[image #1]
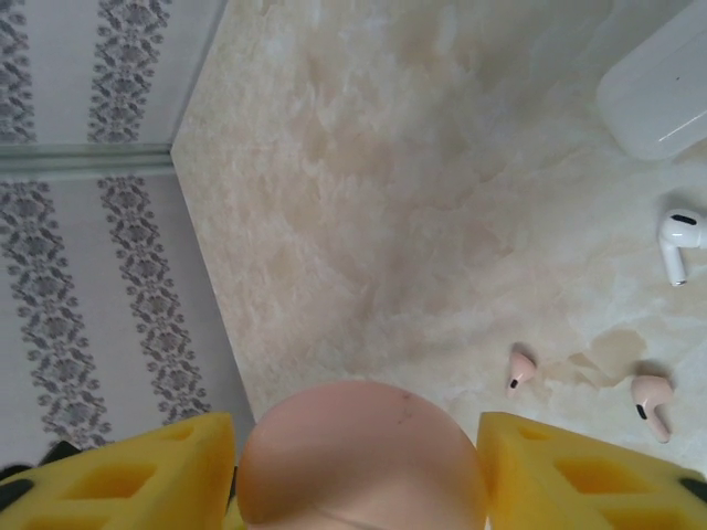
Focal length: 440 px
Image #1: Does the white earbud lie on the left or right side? right
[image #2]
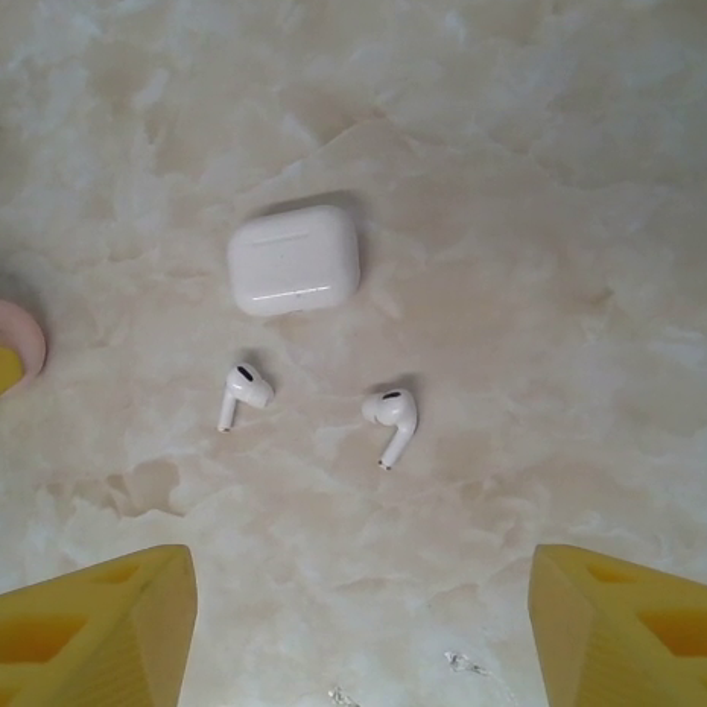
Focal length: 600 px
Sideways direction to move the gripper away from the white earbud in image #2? right
